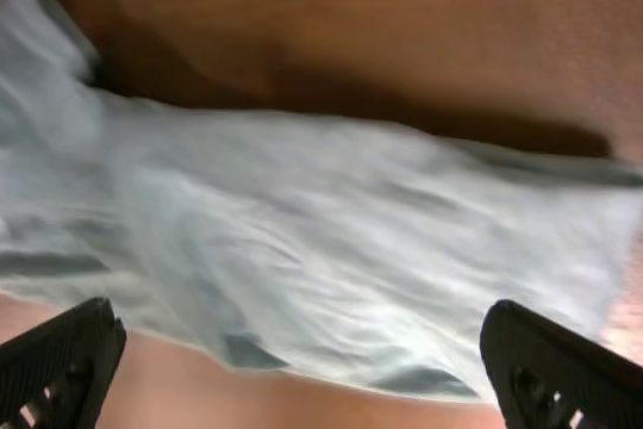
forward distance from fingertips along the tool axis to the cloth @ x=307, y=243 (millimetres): 74
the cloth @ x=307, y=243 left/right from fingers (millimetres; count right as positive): 3
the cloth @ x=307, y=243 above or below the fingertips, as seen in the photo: above
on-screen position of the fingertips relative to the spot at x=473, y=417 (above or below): above
